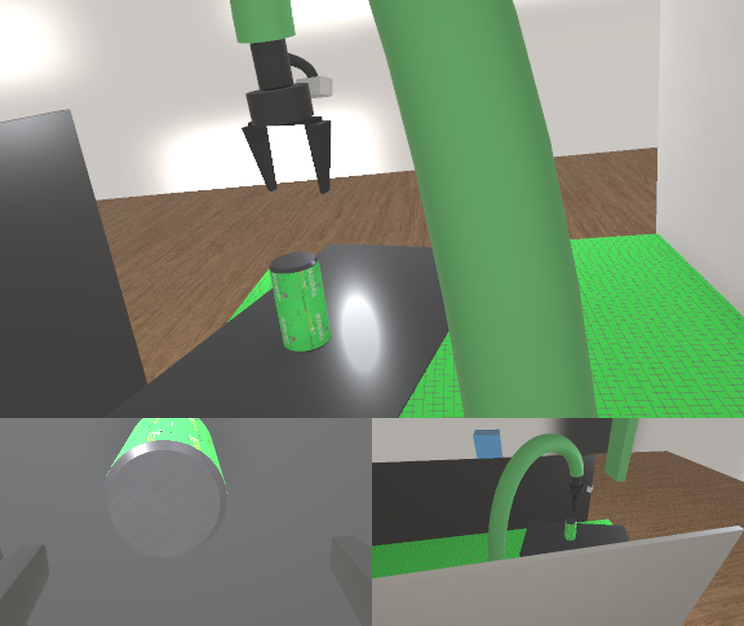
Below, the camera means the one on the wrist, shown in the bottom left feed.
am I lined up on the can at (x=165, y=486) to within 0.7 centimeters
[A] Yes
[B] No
B
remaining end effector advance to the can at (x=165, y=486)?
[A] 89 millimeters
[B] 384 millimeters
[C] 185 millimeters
A
